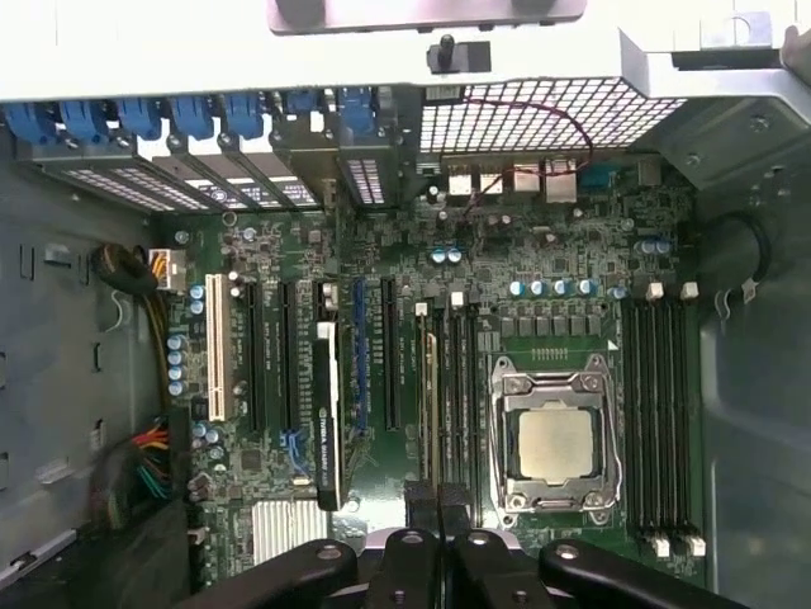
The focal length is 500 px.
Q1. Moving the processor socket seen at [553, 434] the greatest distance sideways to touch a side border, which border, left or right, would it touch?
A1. left

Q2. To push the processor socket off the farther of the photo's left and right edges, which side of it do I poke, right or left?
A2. right

